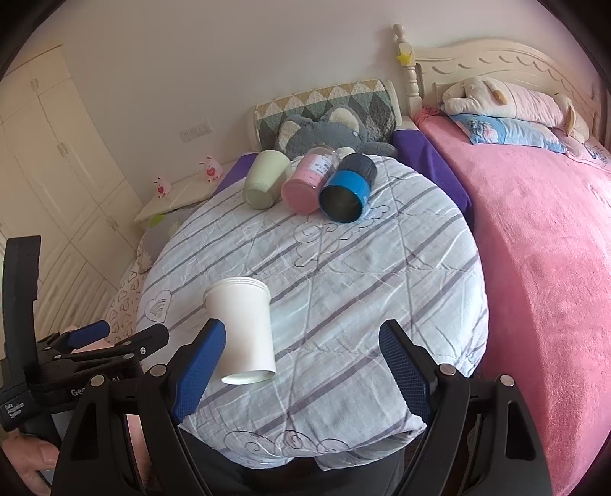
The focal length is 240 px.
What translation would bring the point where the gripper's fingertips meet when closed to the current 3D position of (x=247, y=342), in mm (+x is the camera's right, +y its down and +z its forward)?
(-47, 33, 65)

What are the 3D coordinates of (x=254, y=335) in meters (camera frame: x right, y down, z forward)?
(-0.042, 0.066, 0.200)

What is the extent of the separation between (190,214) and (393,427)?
1.249 m

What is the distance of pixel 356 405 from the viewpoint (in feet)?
0.561

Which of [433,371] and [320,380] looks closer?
[433,371]

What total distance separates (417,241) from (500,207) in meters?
0.420

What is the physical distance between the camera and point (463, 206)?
0.509m

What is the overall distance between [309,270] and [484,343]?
241mm

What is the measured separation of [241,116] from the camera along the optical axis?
3.798ft

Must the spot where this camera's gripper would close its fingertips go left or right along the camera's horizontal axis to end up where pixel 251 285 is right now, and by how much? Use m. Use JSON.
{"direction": "left", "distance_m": 0.050}

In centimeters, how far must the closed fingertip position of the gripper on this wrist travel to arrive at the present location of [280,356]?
11.4

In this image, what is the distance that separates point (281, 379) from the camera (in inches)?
8.17

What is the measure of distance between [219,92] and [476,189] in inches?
52.99

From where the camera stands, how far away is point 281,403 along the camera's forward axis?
0.191 meters

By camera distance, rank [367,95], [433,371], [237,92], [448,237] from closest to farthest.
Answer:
[433,371] < [448,237] < [367,95] < [237,92]

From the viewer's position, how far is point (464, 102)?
0.654m

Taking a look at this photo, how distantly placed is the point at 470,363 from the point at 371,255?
176 millimetres

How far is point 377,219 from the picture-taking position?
0.316 metres

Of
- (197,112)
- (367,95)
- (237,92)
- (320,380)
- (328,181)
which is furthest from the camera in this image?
(197,112)

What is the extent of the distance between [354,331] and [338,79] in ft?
4.022

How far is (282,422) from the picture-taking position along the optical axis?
17.9cm

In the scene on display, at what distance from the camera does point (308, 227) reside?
346 mm

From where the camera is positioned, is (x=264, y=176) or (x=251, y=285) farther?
(x=264, y=176)

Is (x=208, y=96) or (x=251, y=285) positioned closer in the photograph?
(x=251, y=285)

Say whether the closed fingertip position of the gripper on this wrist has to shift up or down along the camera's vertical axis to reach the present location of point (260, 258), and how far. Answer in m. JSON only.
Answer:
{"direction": "up", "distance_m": 0.041}

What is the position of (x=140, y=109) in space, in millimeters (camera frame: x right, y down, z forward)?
(-1133, -1076, 1110)

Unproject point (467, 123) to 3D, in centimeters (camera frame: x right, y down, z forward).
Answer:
(68.9, -57.4, 66.2)
